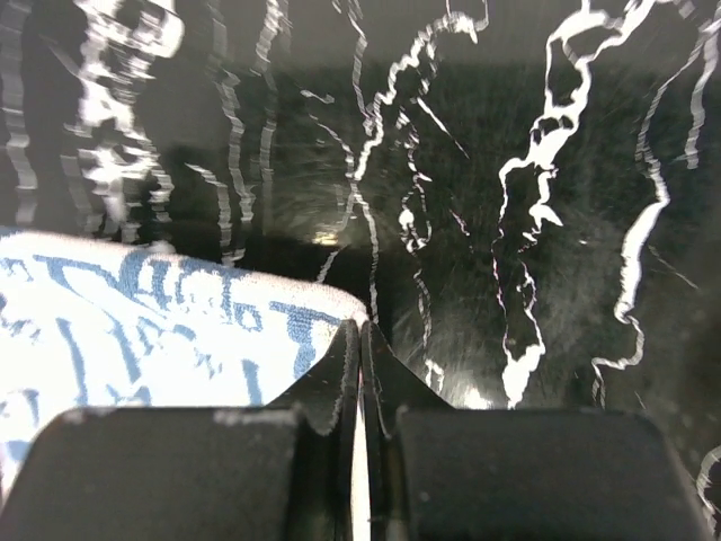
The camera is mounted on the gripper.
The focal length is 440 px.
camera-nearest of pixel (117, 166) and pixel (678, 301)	pixel (678, 301)
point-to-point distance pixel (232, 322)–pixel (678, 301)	18.0 cm
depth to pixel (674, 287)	17.2 cm
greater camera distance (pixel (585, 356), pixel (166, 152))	pixel (166, 152)
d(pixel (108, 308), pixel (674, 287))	24.5 cm
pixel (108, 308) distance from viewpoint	20.6 cm
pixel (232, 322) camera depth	18.5 cm
